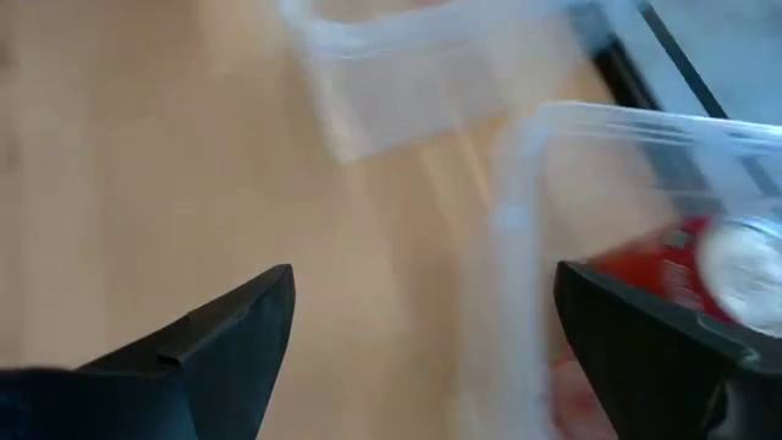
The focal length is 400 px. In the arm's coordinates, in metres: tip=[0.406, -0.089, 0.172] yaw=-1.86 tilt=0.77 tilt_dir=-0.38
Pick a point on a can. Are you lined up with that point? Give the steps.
Can: pixel (704, 263)
Going straight down, the gripper lands at: (382, 350)
Error right in the picture ≈ 0.134 m
Error up in the picture ≈ 0.026 m
Picture right, in the arm's axes = (cos(yaw), sin(yaw)) = (cos(-1.86), sin(-1.86)) = (-0.285, -0.958)
Picture up, in the arm's axes = (-sin(yaw), cos(yaw)) = (0.958, -0.285)
Move = error right × picture right + error up × picture up = 0.134 × (-0.285, -0.958) + 0.026 × (0.958, -0.285) = (-0.013, -0.136) m
Goal = tip + move = (0.406, -0.089) + (-0.013, -0.136) = (0.393, -0.225) m
Length of the move = √((-0.013)² + (-0.136)²) = 0.137 m
Lined up (within 0.02 m)? 0.137 ≥ 0.02, so no
